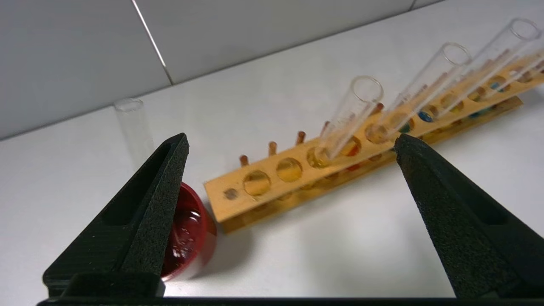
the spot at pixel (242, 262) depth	28.6 cm.
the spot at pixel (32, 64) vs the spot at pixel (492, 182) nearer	The spot at pixel (32, 64).
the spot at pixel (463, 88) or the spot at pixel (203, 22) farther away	The spot at pixel (203, 22).
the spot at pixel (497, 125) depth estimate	36.2 cm.
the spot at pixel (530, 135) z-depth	35.5 cm.
